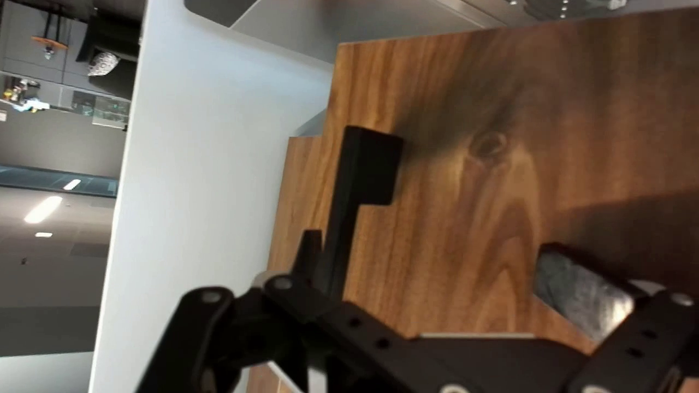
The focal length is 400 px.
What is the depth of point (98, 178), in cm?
570.6
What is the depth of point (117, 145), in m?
5.710
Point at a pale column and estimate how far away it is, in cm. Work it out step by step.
Pixel: (218, 137)
Opposite edges: (118, 193), (273, 217)
Apparent span = sqrt((273 - 118)^2 + (217 - 193)^2) = 157 px
True span ≈ 30.8 cm
Depth = focal length * true span / apparent span = 400 * 30.8 / 157 = 78.5 cm
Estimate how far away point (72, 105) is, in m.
5.259
